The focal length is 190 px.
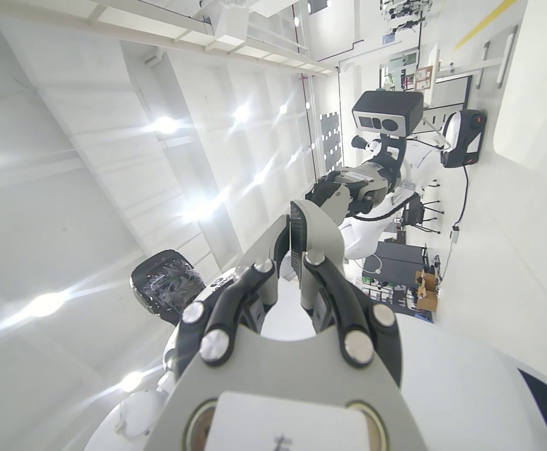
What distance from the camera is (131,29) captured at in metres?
3.397

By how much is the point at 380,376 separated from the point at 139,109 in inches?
201.38

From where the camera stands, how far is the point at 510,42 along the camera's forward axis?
1.715m

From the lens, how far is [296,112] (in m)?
6.903

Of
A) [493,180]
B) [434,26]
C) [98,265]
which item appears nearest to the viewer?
[493,180]

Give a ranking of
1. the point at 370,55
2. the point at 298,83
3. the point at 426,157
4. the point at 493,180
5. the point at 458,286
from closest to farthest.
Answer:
1. the point at 426,157
2. the point at 493,180
3. the point at 458,286
4. the point at 370,55
5. the point at 298,83

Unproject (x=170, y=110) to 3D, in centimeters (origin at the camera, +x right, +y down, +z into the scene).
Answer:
(-272.5, -228.4, 433.6)

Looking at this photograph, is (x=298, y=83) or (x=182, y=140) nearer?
(x=182, y=140)

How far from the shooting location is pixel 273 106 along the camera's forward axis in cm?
590.3

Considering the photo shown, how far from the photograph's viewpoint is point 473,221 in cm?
233.7

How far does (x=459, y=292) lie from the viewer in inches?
104.87

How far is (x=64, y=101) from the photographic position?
9.497 feet

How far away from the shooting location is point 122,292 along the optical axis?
11.878 feet

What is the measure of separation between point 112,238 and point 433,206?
6457 mm

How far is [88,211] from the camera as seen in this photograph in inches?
131.37

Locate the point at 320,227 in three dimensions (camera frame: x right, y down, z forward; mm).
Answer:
(16, 8, 99)

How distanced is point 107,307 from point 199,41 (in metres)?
5.722

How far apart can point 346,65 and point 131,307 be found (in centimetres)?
869.4

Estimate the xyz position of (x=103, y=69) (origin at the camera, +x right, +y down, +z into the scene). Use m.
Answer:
(-3.112, -2.362, 3.170)

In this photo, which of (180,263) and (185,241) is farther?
(185,241)

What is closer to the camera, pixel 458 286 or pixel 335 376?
pixel 335 376

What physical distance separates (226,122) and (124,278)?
13.714 feet

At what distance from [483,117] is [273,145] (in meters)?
5.054
